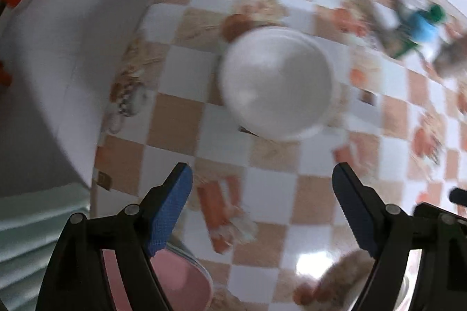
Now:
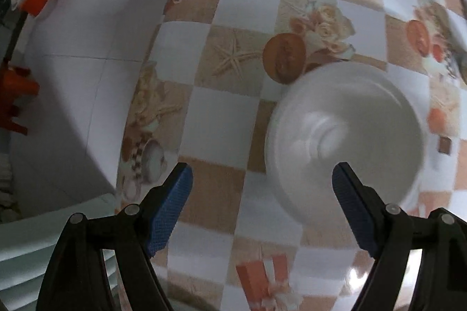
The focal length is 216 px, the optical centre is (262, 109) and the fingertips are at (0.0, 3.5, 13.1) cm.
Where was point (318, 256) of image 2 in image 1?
[265, 178]
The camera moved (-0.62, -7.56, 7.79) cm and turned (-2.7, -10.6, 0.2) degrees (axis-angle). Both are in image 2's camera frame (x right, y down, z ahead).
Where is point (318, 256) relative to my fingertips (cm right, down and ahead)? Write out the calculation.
Match in image 1: (265, 178)
Lens distortion: too large to triangulate
Depth by eye ≈ 17.5 cm
Right of the camera ≈ 5.6 cm
Down from the camera ≈ 14.8 cm
From the fingertips = (right, down, depth) - fingertips = (5.6, 14.8, 17.5) - (0.0, 3.5, 13.1) = (5.6, 11.3, 4.4) cm
Would closing now pinch that exact spot? no
